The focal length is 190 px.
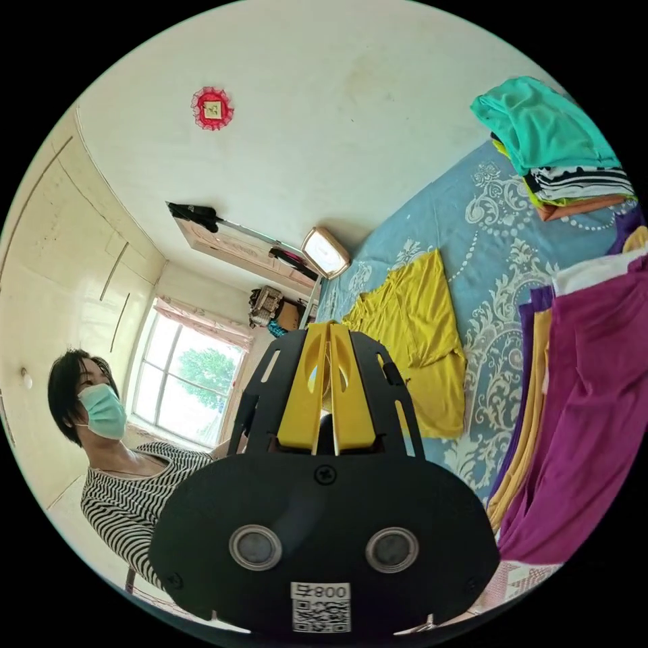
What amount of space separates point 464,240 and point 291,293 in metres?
2.60

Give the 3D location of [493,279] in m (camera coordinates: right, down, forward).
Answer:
(0.361, -0.108, 0.306)

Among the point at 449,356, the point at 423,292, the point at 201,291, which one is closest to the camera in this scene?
the point at 449,356

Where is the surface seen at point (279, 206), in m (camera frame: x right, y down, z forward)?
(-0.322, -0.833, 1.109)

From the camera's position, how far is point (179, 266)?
297.0 centimetres

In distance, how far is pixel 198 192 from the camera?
1042 mm

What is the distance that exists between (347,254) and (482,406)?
1185 millimetres

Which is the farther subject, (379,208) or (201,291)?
(201,291)

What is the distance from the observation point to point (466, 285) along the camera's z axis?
0.38 meters

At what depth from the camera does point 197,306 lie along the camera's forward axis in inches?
120.31

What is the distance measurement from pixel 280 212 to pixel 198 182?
2.261 feet

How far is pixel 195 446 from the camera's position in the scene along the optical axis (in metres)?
2.84

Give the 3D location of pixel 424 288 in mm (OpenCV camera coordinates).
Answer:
(288, -120, 511)

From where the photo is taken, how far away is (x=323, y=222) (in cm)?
116.0

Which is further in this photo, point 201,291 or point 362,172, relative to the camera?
point 201,291

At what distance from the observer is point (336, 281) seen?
1421 millimetres

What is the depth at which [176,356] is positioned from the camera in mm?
3047

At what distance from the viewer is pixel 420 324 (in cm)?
48.2

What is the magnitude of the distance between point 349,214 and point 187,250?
2644 millimetres

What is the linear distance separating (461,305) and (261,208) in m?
1.38

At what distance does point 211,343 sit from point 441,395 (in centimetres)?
388.4

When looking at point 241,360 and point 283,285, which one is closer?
point 283,285

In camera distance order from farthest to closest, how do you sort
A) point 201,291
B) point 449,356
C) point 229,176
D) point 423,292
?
point 201,291 > point 229,176 > point 423,292 > point 449,356
